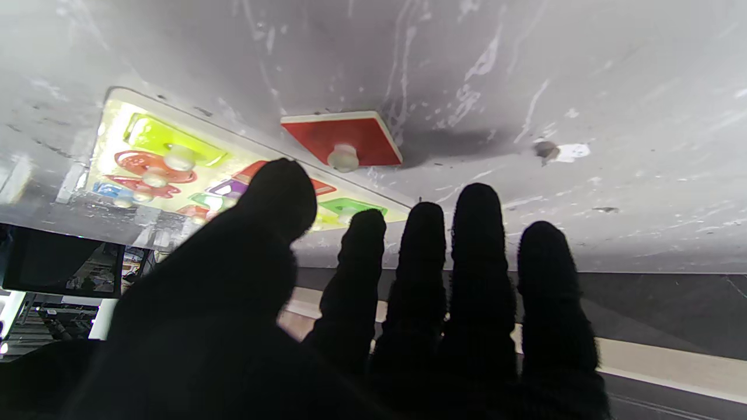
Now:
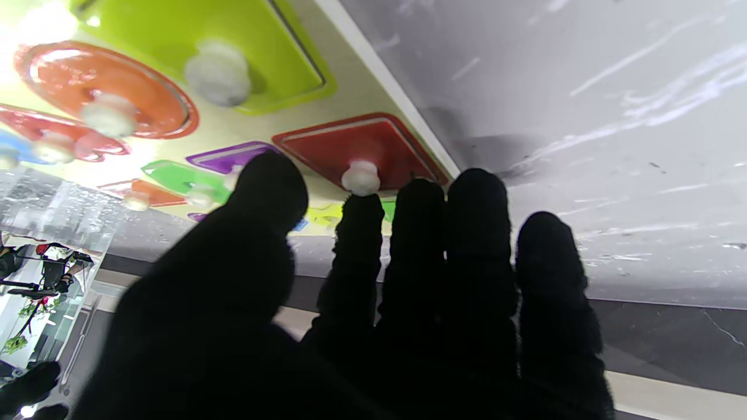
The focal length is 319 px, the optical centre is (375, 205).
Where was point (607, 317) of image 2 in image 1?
[624, 289]
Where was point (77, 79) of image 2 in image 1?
[137, 163]
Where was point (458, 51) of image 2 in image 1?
[271, 132]
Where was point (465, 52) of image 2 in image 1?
[275, 132]
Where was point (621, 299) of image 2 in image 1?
[635, 270]
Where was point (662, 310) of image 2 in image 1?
[679, 279]
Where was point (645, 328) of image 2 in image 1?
[662, 298]
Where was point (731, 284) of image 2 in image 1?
[694, 246]
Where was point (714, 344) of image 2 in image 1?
[737, 312]
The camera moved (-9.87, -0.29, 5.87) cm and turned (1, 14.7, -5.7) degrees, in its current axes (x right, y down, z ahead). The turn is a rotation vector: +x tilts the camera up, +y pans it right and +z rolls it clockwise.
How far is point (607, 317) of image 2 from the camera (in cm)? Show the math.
In image 1: (624, 289)
Lens distortion: small
Corrected for the turn = (624, 289) rotated by (-1, -14.7, 5.7) degrees = (505, 300)
Shift in x = 505 - 607 = -102 px
Pixels from centre = 505 - 375 = 130 px
Depth = (focal length × move right - pixels from centre × move ahead) / shift = (319 × (-9.87) - 130 × 5.87) / (-102) = (-3148.53 - 763.1) / (-102) = -3911.63 / (-102) = 38.3 cm
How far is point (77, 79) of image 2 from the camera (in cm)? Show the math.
In image 1: (137, 163)
Lens distortion: small
Corrected for the turn = (137, 163) rotated by (-1, -14.7, 5.7) degrees = (-16, 123)
Shift in x = -16 - 77 = -93 px
Pixels from centre = -16 - 375 = -391 px
Depth = (focal length × move right - pixels from centre × move ahead) / shift = (319 × (-9.87) - (-391) × 5.87) / (-93) = (-3148.53 - (-2295.17)) / (-93) = -853.36 / (-93) = 9.2 cm
